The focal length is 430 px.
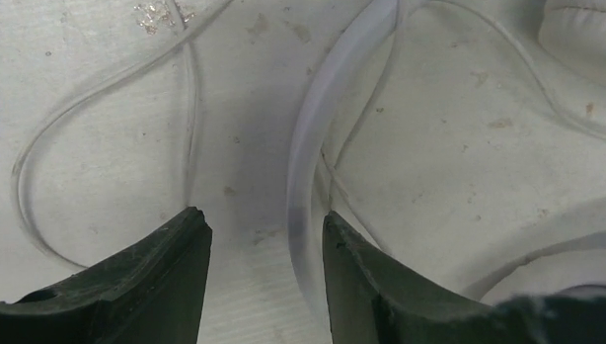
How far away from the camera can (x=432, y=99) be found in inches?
7.21

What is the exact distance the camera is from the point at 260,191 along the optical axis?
18.4 cm

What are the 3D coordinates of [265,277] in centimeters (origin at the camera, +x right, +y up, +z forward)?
(-1.8, -4.9, 20.0)

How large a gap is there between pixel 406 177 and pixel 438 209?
2.4 centimetres

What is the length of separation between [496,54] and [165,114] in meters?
0.138

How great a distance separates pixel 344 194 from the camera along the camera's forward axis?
0.192 meters

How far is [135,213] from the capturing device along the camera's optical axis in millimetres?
178

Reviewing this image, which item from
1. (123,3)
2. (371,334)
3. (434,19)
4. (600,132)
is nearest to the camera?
(371,334)

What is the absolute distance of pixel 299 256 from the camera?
181mm

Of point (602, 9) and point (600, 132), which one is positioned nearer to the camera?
point (602, 9)

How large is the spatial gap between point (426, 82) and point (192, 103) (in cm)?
9.6

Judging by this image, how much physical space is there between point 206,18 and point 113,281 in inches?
4.14

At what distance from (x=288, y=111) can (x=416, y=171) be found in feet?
0.212

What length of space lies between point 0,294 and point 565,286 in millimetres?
253

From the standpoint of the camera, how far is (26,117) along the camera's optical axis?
0.515ft

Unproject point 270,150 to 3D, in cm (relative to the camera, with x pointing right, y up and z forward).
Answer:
(-1.4, 0.9, 17.9)

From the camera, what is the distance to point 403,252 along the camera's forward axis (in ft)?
0.683

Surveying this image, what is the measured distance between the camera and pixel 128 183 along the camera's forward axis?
173 millimetres

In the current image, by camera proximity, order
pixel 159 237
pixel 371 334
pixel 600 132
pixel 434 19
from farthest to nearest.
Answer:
pixel 600 132, pixel 434 19, pixel 159 237, pixel 371 334

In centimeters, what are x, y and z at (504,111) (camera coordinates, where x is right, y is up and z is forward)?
(8.8, 2.7, 19.1)

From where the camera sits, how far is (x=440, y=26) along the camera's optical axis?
0.173m

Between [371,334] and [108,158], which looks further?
[108,158]

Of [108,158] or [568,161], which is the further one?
[568,161]
